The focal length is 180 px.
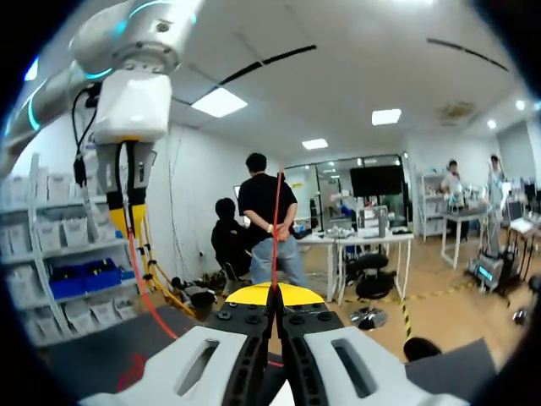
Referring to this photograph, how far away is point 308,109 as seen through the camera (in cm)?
262.2

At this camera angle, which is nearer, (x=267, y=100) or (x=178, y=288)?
(x=178, y=288)

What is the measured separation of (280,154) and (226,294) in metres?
4.304

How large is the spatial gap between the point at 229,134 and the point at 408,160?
14.830 ft

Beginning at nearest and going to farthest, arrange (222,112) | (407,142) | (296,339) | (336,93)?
1. (296,339)
2. (336,93)
3. (222,112)
4. (407,142)

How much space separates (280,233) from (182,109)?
88.06 inches

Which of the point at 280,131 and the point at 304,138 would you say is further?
the point at 304,138

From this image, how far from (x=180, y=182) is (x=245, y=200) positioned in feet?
5.210

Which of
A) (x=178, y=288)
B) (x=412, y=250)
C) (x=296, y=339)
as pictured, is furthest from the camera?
(x=412, y=250)

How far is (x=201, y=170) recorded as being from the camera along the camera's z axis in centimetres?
290.4

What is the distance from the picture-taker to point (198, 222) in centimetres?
273.2

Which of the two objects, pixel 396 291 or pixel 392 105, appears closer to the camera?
pixel 396 291

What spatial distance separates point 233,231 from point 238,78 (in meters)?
1.737

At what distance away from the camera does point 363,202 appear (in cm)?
272.1

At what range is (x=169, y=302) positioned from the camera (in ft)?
4.898

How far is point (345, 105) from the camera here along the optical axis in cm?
243.9

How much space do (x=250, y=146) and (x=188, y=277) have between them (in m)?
3.345

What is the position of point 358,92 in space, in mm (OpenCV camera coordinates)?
(1227, -1676, 2007)

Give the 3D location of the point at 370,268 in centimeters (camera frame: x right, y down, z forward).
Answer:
(90.2, 58.1, 144.0)

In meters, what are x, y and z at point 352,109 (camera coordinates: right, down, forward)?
(1.338, -1.695, 2.559)

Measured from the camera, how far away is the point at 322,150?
16.658 ft

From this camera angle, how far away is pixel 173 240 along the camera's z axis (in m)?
2.233

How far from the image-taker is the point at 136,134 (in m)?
0.114
